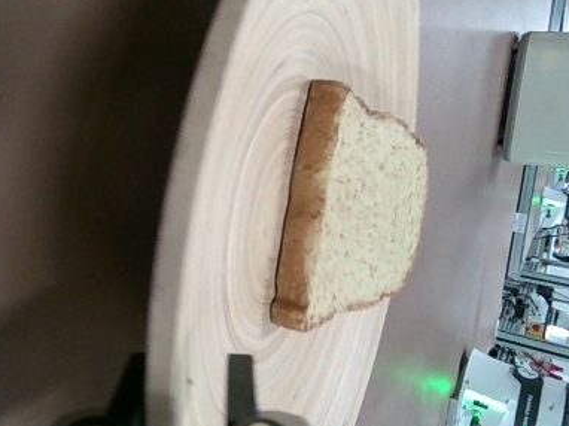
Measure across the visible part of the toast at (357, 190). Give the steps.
True span ≈ 10.1 cm
Edge pixels: (337, 313), (371, 111)
Span in pixels = √((371 - 337)² + (313 - 111)²) = 205 px
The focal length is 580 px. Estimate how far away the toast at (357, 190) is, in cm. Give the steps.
Depth = focal length × true span / span in pixels = 580 × 10.1 / 205 = 28.6 cm
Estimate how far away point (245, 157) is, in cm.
21.2
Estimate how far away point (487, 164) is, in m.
1.00
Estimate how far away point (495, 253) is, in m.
1.34
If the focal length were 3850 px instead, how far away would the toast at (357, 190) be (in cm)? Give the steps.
Depth = focal length × true span / span in pixels = 3850 × 10.1 / 205 = 189.7 cm
